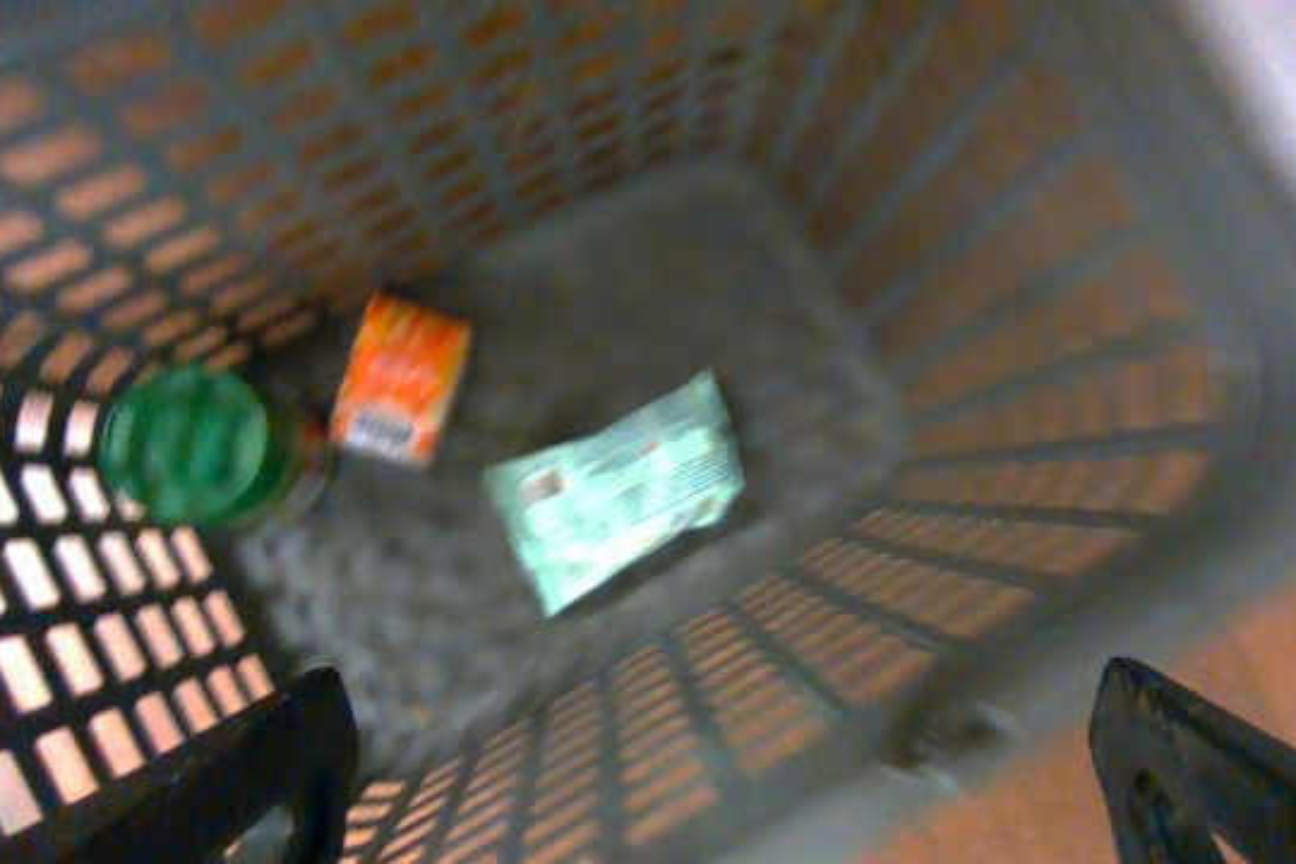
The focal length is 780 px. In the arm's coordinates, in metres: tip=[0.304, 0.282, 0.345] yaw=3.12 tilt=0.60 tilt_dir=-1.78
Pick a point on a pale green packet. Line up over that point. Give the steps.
Pale green packet: at (601, 495)
Where the gripper would land: (648, 577)
Error right in the picture ≈ -0.026 m
Error up in the picture ≈ 0.042 m
Picture right, in the arm's axes = (cos(yaw), sin(yaw)) = (cos(3.12), sin(3.12)) = (-1.000, 0.022)
Picture up, in the arm's axes = (-sin(yaw), cos(yaw)) = (-0.022, -1.000)
Move = error right · picture right + error up · picture up = -0.026 · (-1.000, 0.022) + 0.042 · (-0.022, -1.000) = (0.025, -0.043) m
New position = tip + move = (0.304, 0.282) + (0.025, -0.043) = (0.329, 0.239) m
Length of the move = √(0.025² + (-0.043)²) = 0.050 m
Lined up to begin with (within 0.02 m)? 0.050 ≥ 0.02, so no
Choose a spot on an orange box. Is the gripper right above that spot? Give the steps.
Orange box: at (416, 339)
Where the gripper would land: (648, 577)
Error right in the picture ≈ -0.122 m
Error up in the picture ≈ 0.119 m
Picture right, in the arm's axes = (cos(yaw), sin(yaw)) = (cos(3.12), sin(3.12)) = (-1.000, 0.022)
Picture up, in the arm's axes = (-sin(yaw), cos(yaw)) = (-0.022, -1.000)
Move = error right · picture right + error up · picture up = -0.122 · (-1.000, 0.022) + 0.119 · (-0.022, -1.000) = (0.119, -0.122) m
New position = tip + move = (0.304, 0.282) + (0.119, -0.122) = (0.423, 0.160) m
Length of the move = √(0.119² + (-0.122)²) = 0.170 m
Lined up (within 0.02 m)? 0.170 ≥ 0.02, so no
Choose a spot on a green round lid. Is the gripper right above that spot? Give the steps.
Green round lid: at (190, 457)
Where the gripper would land: (648, 577)
Error right in the picture ≈ -0.196 m
Error up in the picture ≈ 0.052 m
Picture right, in the arm's axes = (cos(yaw), sin(yaw)) = (cos(3.12), sin(3.12)) = (-1.000, 0.022)
Picture up, in the arm's axes = (-sin(yaw), cos(yaw)) = (-0.022, -1.000)
Move = error right · picture right + error up · picture up = -0.196 · (-1.000, 0.022) + 0.052 · (-0.022, -1.000) = (0.195, -0.056) m
New position = tip + move = (0.304, 0.282) + (0.195, -0.056) = (0.499, 0.226) m
Length of the move = √(0.195² + (-0.056)²) = 0.203 m
Lined up (within 0.02 m)? 0.203 ≥ 0.02, so no
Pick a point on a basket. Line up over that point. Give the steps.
Basket: at (954, 178)
Where the gripper would land: (648, 577)
Error right in the picture ≈ 0.112 m
Error up in the picture ≈ 0.163 m
Picture right, in the arm's axes = (cos(yaw), sin(yaw)) = (cos(3.12), sin(3.12)) = (-1.000, 0.022)
Picture up, in the arm's axes = (-sin(yaw), cos(yaw)) = (-0.022, -1.000)
Move = error right · picture right + error up · picture up = 0.112 · (-1.000, 0.022) + 0.163 · (-0.022, -1.000) = (-0.116, -0.161) m
New position = tip + move = (0.304, 0.282) + (-0.116, -0.161) = (0.188, 0.121) m
Length of the move = √((-0.116)² + (-0.161)²) = 0.198 m
Lined up to begin with (within 0.02 m)? 0.198 ≥ 0.02, so no
